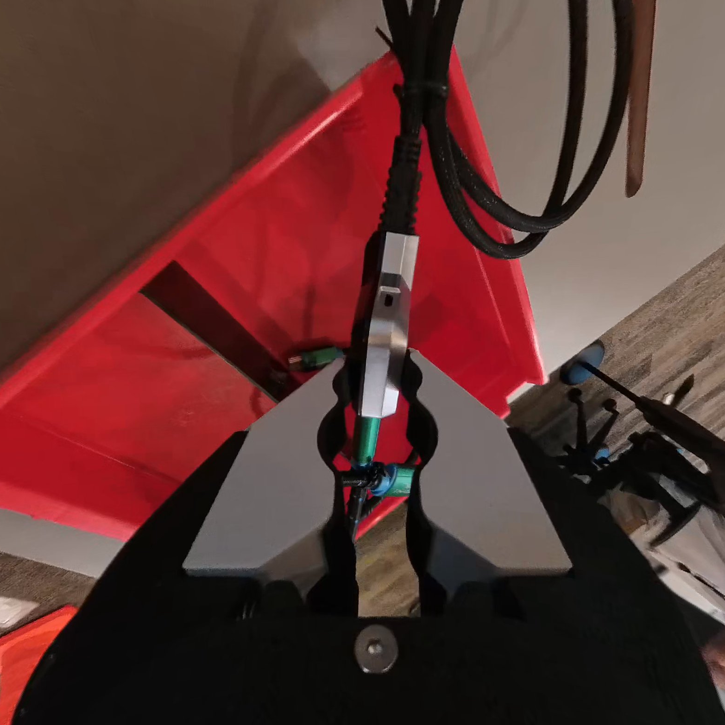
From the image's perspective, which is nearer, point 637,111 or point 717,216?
point 637,111

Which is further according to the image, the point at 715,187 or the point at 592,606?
the point at 715,187

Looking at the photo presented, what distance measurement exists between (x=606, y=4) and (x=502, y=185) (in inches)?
4.61

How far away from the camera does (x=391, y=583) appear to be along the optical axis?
82.50 inches

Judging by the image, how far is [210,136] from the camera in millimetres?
209

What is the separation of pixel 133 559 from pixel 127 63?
217mm

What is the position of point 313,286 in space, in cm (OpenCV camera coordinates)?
(-3.3, -5.1, 26.5)

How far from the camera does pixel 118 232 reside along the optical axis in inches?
8.37

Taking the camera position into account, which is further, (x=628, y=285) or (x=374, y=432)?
(x=628, y=285)

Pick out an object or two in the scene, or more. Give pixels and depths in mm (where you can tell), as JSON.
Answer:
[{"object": "black braided cable", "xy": [404, 171]}, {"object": "silver HDMI switch", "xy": [387, 325], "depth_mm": 127}, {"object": "red bin", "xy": [136, 378], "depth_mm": 250}, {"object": "green plug", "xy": [367, 436], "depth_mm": 139}]

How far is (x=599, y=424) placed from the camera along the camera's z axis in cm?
210.3

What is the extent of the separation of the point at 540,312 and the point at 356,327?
303 millimetres

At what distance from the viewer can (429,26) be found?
4.85 inches

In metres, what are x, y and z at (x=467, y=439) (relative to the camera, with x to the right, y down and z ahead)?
(0.026, 0.019, 0.089)

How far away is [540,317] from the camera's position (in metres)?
0.379

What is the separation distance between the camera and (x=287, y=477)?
8.1 cm

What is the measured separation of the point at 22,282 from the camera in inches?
8.16

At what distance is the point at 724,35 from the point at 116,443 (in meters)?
0.554
